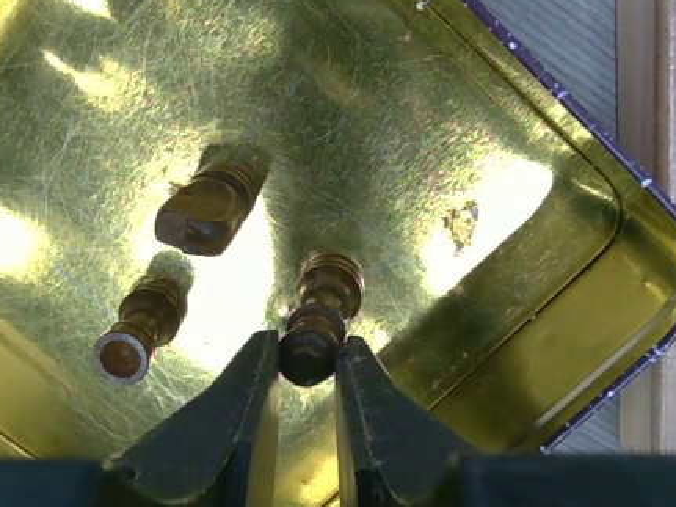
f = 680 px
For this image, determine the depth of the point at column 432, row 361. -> 185 millimetres.
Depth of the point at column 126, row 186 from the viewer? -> 174 millimetres.
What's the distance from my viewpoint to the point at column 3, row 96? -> 168 millimetres.
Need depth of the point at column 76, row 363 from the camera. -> 189 millimetres.
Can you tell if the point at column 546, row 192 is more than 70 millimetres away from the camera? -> Yep.
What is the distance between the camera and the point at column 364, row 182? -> 172 millimetres.
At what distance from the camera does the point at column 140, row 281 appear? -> 181 millimetres.
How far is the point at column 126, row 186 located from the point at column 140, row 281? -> 26 millimetres.
